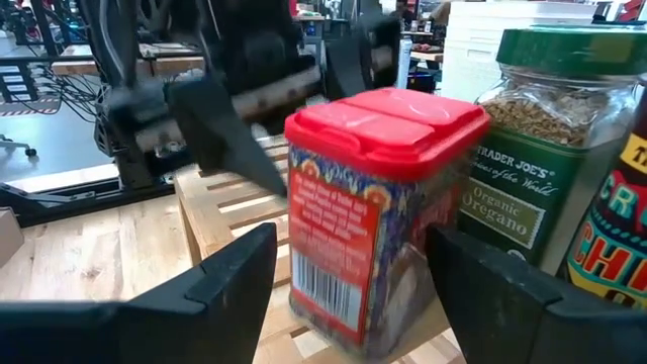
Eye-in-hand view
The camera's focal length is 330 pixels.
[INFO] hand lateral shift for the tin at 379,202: right by 0.4 cm
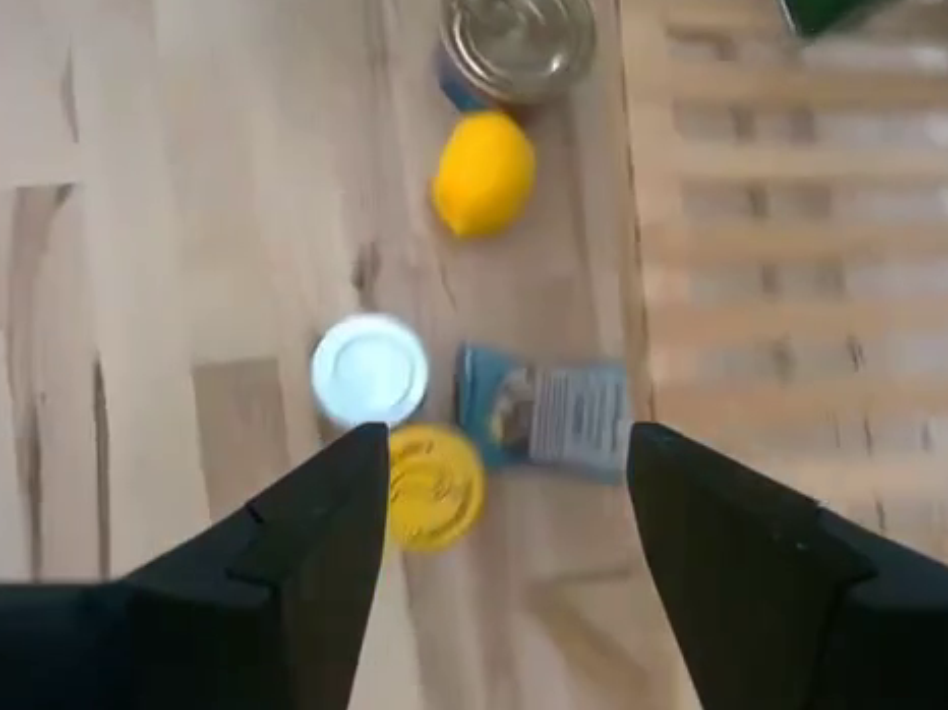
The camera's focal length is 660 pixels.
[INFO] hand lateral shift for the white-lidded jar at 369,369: left by 4.3 cm
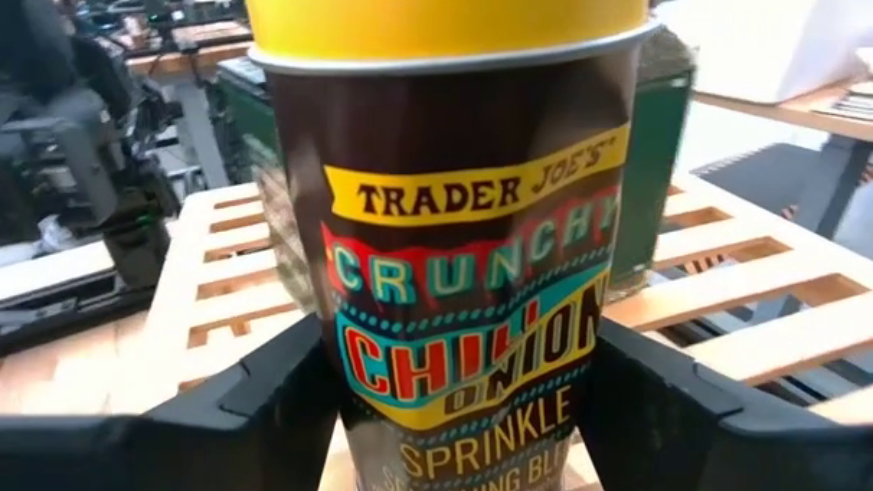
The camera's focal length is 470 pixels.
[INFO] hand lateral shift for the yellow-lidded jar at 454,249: left by 0.5 cm
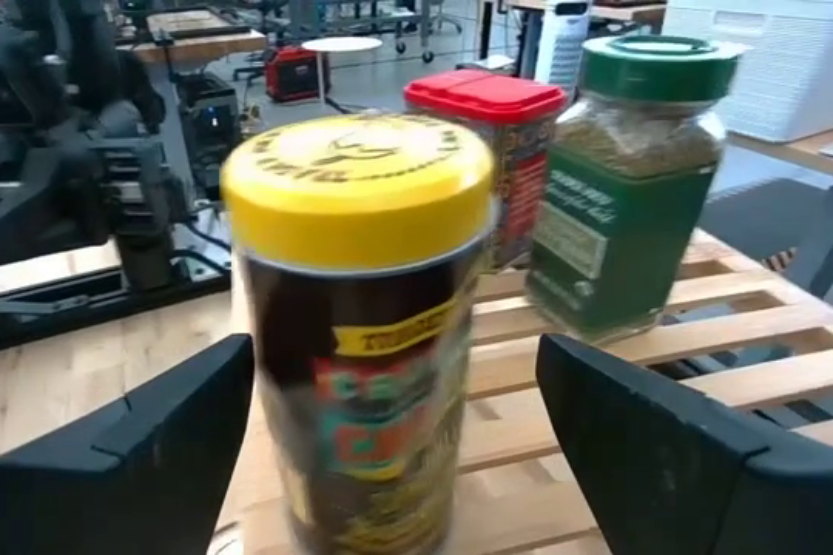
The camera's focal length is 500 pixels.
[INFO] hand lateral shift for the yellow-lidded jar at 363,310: left by 0.9 cm
